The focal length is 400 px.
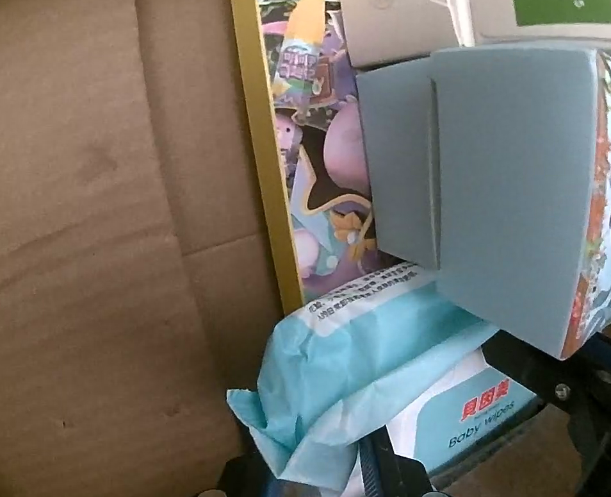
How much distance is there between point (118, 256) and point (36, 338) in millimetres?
52

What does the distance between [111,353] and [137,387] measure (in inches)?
0.78

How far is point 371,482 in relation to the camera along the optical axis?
82mm

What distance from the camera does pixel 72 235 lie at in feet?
0.451

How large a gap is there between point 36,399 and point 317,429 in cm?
13.3

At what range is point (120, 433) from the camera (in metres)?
0.155

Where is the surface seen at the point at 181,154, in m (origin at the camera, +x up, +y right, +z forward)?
(0.039, -0.049, 0.149)

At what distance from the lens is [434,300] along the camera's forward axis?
0.125 metres

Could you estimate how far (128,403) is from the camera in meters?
0.155

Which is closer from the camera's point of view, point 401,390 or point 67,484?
point 401,390

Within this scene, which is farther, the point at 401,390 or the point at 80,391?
the point at 80,391

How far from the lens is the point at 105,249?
0.472 feet

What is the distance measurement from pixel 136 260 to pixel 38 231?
44 mm

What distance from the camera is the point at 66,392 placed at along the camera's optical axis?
0.469 ft

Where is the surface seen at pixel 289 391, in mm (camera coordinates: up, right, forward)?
(-39, -5, 102)

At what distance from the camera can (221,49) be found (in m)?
0.145

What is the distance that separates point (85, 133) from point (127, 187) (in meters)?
0.029

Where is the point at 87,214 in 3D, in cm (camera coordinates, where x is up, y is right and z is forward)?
(1.7, -8.6, 13.9)

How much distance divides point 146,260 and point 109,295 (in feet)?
0.069

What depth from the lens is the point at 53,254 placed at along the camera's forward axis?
13.5cm
